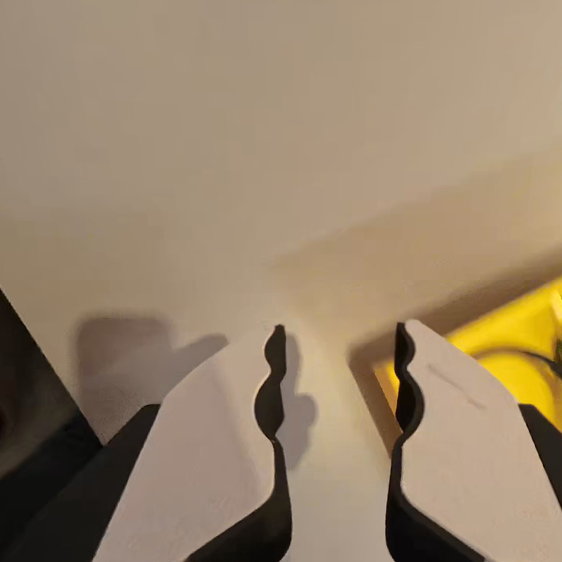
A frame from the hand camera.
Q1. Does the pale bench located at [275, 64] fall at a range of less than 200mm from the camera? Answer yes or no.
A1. no

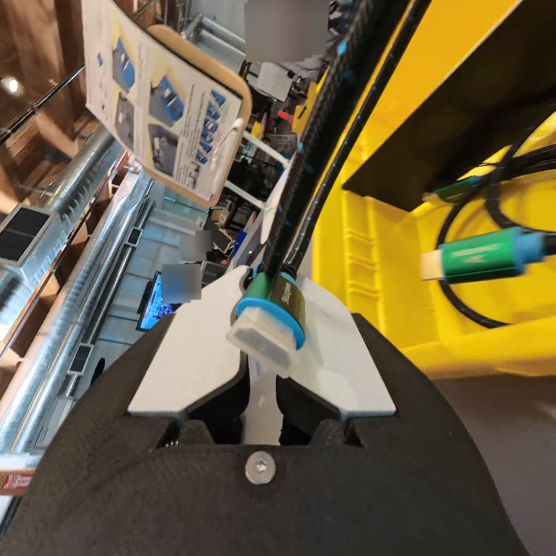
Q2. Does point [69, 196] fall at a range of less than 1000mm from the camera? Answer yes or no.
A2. no

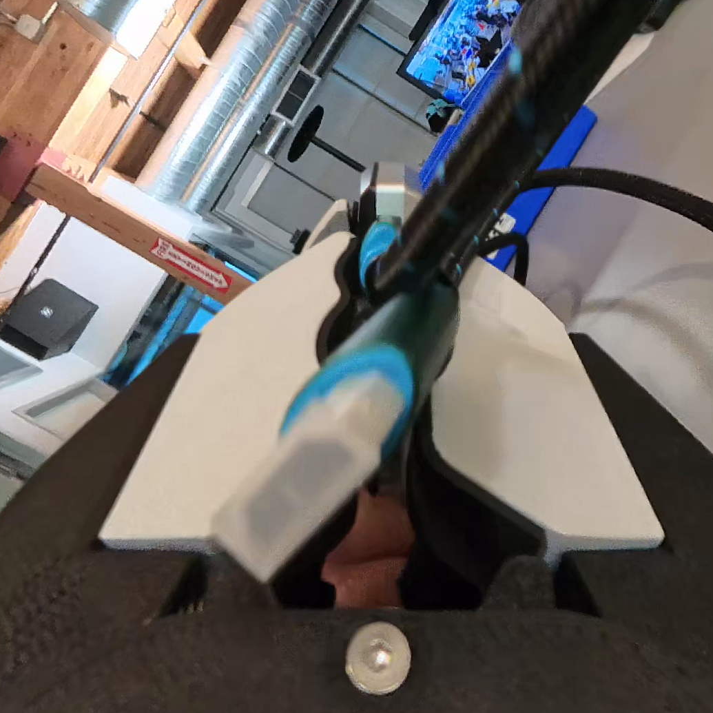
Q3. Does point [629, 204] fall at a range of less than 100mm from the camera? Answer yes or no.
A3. no

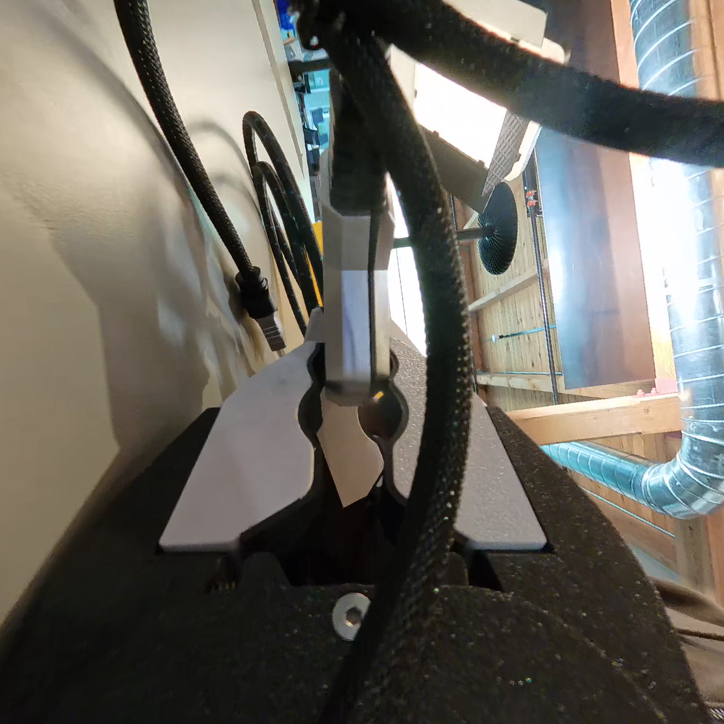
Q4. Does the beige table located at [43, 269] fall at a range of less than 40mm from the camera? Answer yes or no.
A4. no

